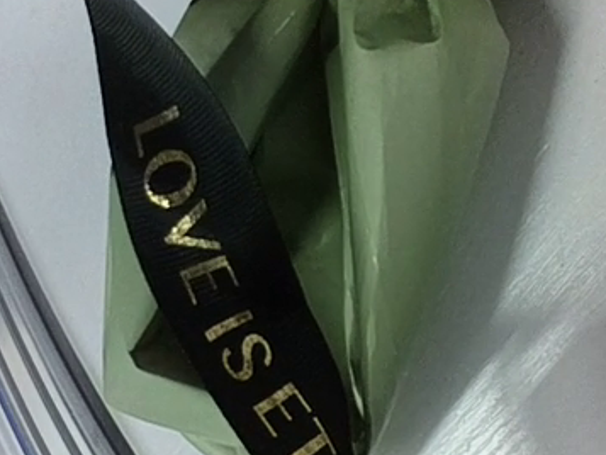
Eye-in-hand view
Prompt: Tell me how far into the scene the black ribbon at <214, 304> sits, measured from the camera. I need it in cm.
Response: around 9.2 centimetres

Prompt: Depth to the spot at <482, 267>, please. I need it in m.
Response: around 0.138 metres

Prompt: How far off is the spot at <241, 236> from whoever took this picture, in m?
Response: around 0.095 metres

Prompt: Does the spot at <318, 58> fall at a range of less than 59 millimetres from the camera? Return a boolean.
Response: false

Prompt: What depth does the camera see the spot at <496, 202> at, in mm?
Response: around 135 millimetres

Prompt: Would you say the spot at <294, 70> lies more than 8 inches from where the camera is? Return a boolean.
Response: false

